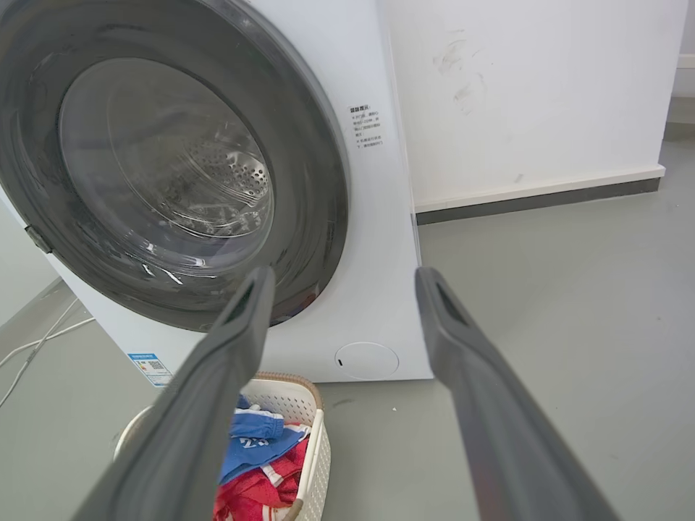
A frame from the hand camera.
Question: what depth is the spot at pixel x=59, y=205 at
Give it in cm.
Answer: ~49.5 cm

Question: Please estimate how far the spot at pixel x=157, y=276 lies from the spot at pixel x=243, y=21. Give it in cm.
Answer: ~39.7 cm

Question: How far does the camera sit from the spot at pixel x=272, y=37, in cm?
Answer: ~32.3 cm

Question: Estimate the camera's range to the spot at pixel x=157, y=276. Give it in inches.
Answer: ~21.7 in

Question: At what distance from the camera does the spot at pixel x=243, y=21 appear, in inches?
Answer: ~12.2 in

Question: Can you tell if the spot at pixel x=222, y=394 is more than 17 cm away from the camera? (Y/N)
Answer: N

